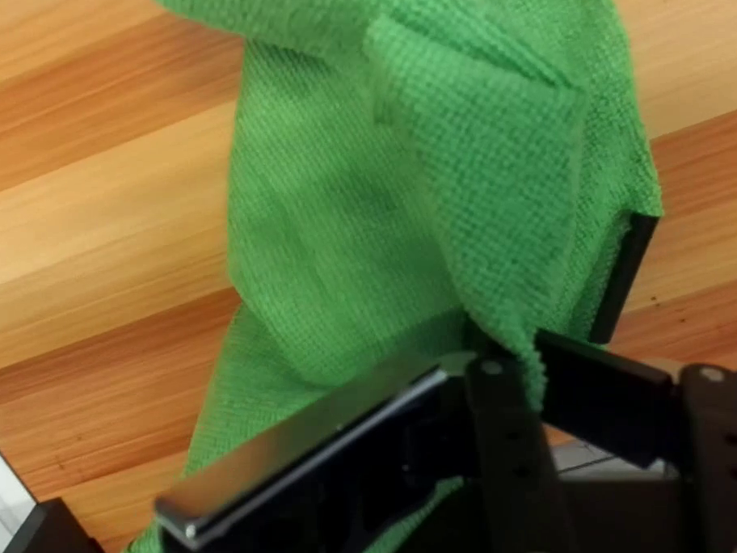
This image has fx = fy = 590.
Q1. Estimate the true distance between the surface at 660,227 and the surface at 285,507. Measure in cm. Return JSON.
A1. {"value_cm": 16.9}

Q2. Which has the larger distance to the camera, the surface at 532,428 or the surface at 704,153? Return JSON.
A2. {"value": "surface at 704,153"}

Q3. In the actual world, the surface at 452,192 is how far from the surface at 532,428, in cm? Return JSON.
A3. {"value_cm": 5.9}

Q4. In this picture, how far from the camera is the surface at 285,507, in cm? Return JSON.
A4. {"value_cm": 9.4}

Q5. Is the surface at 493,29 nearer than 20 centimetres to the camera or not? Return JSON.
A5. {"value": true}

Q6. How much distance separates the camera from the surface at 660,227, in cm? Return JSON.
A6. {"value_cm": 20.4}

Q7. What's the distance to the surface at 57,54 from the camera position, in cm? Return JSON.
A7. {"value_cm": 19.5}

